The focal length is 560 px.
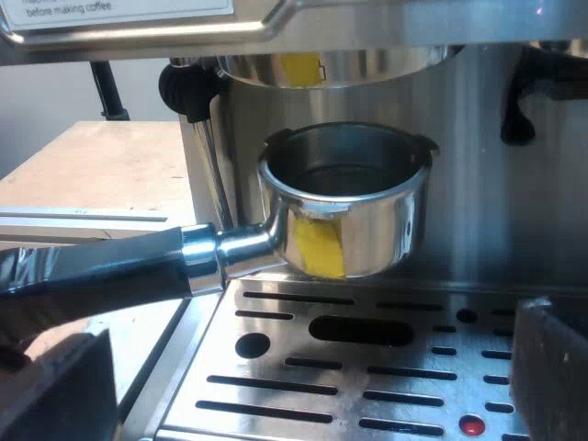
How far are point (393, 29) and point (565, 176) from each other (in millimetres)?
169

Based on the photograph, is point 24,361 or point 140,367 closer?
point 24,361

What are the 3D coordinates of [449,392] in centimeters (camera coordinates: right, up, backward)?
(6.8, -7.5, -26.0)

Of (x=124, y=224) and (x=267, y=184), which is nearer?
(x=267, y=184)

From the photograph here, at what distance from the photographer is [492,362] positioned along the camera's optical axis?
0.896 ft

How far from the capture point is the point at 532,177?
279 millimetres

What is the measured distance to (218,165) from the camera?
0.308 metres

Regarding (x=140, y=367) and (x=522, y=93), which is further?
(x=140, y=367)

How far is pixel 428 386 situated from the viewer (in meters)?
0.265

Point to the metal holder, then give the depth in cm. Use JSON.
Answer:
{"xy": [344, 216], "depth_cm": 17.9}

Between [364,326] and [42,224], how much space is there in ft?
1.066

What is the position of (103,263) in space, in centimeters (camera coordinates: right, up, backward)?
(-6.8, -1.1, -19.3)

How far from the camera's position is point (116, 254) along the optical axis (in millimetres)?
198

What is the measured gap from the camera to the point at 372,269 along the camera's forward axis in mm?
194

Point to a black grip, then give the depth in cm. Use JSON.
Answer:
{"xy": [188, 92], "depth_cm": 27.7}

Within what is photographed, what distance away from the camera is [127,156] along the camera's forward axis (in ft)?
2.138

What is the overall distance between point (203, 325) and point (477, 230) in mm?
159

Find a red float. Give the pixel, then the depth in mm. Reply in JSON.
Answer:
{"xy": [470, 425], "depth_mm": 245}

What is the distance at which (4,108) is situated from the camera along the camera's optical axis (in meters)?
1.266

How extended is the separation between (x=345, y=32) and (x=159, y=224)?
1.137ft

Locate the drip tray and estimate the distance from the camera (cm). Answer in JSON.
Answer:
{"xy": [367, 386], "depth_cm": 26.7}
